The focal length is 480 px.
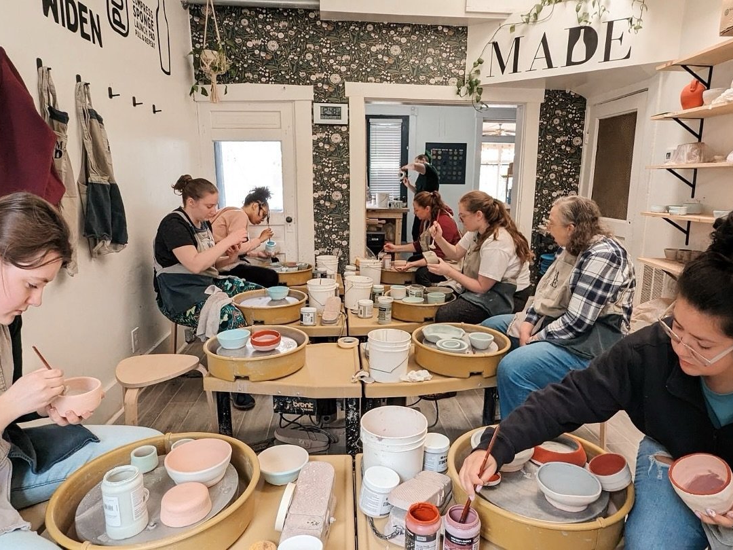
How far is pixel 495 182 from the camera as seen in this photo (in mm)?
8577

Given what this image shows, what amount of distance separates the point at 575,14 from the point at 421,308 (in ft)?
9.47

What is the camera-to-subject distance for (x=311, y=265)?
12.3 ft

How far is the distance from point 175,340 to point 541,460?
103 inches

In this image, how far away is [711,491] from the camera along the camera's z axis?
0.94 m

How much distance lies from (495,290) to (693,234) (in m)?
1.72

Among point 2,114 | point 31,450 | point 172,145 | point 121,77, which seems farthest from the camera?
point 172,145

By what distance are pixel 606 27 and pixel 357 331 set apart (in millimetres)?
3087

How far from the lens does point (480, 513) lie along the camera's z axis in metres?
1.02

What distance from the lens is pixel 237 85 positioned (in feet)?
14.4

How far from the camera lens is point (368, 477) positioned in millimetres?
1108

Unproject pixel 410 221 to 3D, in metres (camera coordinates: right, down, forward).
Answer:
(0.74, -0.88, 7.77)

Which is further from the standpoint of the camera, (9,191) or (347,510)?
(9,191)

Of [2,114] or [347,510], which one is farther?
[2,114]

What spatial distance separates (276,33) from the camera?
4.31 m

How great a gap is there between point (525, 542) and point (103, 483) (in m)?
0.87

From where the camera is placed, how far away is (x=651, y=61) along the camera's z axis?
3.43 m

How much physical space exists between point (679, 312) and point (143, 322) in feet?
10.4

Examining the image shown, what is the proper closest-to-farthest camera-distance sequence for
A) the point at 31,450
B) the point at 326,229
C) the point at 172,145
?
the point at 31,450 → the point at 172,145 → the point at 326,229

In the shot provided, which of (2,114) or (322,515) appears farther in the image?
(2,114)

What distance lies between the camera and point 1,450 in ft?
3.94

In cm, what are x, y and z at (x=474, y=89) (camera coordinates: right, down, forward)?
(99, -170, 433)

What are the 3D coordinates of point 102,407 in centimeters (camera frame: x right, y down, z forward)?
(-144, 72, 266)
